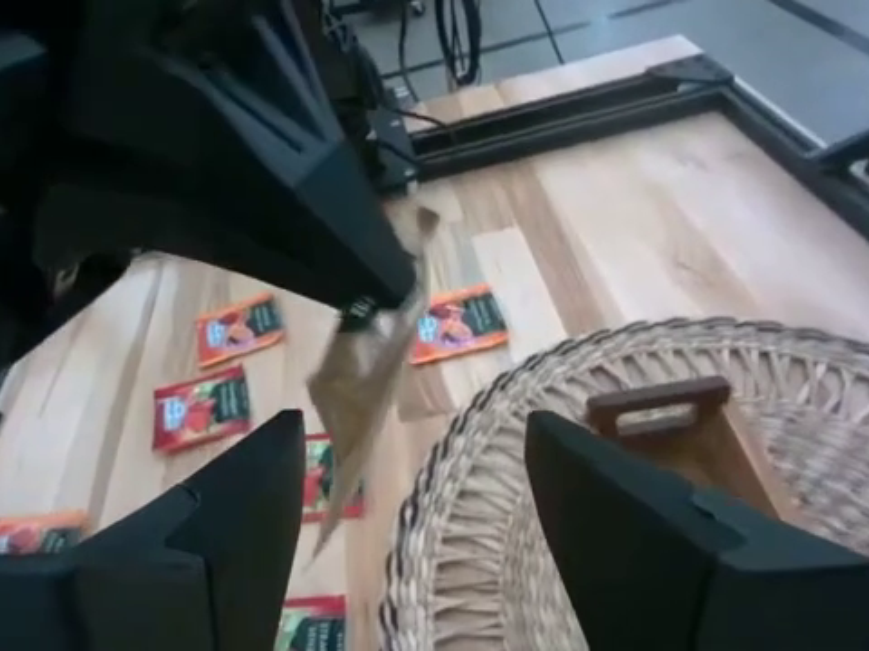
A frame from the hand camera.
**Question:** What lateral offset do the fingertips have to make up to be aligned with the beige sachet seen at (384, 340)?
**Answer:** 0.2 in left

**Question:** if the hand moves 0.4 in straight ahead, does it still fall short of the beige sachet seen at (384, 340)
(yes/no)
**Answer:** Yes

